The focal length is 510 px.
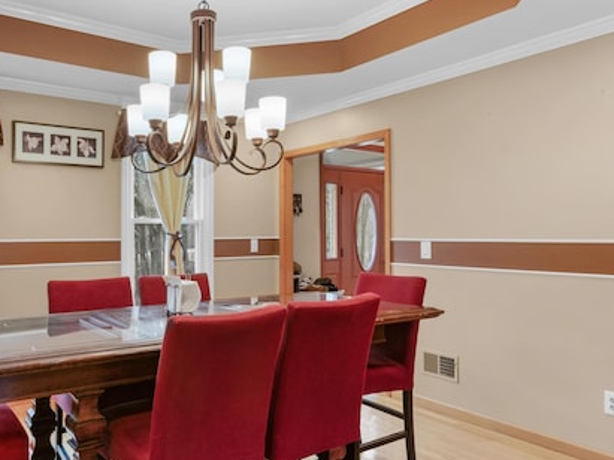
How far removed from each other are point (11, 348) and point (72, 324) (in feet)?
1.58

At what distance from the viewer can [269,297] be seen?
2993 mm

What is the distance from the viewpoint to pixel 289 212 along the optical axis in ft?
16.4

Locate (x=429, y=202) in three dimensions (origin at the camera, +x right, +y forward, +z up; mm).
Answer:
(866, 3775, 191)

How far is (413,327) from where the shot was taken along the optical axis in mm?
2673

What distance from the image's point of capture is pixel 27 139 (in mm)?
3681

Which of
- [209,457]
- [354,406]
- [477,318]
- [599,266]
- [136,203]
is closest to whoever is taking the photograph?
[209,457]

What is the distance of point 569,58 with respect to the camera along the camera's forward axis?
3.07 metres

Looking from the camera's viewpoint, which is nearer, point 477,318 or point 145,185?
point 477,318

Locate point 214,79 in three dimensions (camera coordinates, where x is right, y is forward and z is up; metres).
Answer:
(-0.47, 2.57, 0.75)

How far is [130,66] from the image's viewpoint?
357cm

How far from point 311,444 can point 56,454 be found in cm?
126

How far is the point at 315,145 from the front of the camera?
466 cm

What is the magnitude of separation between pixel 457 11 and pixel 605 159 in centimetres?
113

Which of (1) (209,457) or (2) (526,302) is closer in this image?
(1) (209,457)

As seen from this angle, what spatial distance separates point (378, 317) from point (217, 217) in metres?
2.71

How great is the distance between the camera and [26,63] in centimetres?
325

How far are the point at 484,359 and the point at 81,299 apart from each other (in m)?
2.51

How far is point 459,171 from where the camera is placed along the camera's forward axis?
11.8 feet

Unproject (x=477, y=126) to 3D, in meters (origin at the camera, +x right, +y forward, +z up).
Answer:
(1.10, 3.50, 0.67)

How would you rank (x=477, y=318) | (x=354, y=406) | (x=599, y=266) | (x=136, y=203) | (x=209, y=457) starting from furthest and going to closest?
(x=136, y=203), (x=477, y=318), (x=599, y=266), (x=354, y=406), (x=209, y=457)

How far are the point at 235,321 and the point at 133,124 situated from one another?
150 centimetres

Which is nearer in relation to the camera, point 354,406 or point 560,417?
point 354,406
